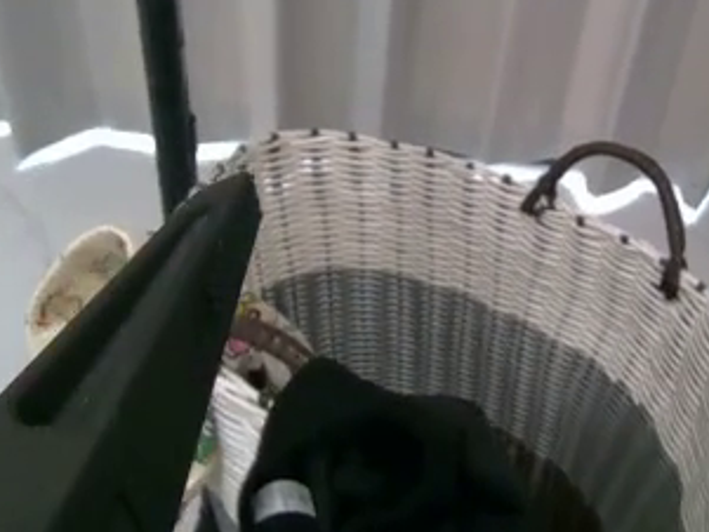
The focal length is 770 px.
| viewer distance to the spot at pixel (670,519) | 0.56 m |
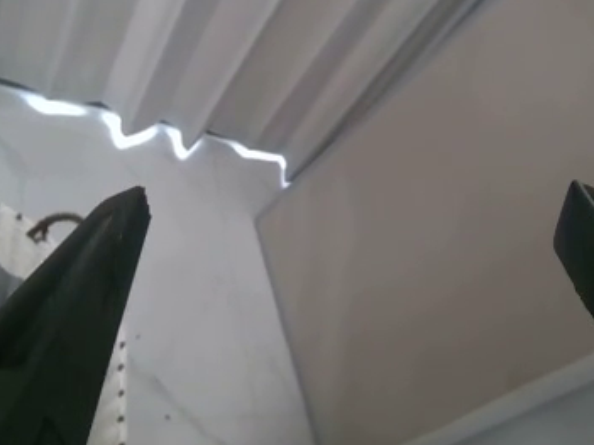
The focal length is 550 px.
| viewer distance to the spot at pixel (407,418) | 1.18 m |
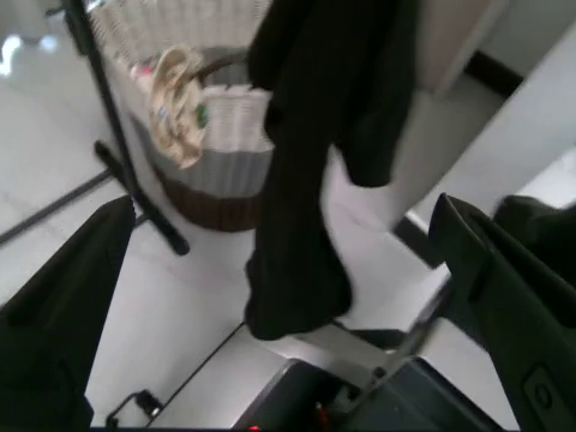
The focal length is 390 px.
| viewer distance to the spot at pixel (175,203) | 0.94 m |
